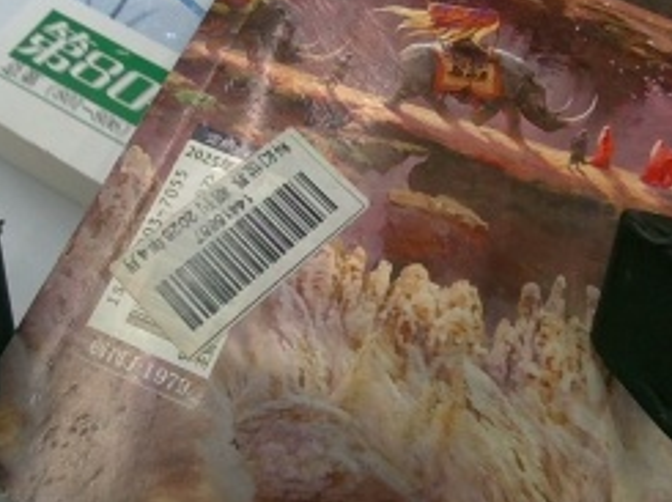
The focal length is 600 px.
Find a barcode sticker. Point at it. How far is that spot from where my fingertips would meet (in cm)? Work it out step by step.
Where the fingertips would meet: pixel (318, 251), depth ≈ 11.2 cm
Barcode sticker: pixel (240, 242), depth ≈ 8.9 cm
Forward = object depth − fingertip depth = 8.9 − 11.2 = -2.3 cm
Right of the fingertips ≈ -1.4 cm
Down from the fingertips ≈ -0.2 cm
Total distance = √(forward² + right² + down²) = √((-2.3)² + (-1.4)² + (-0.2)²) = 2.7 cm
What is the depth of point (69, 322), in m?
0.08
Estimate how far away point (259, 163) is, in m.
0.10
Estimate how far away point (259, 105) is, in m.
0.10
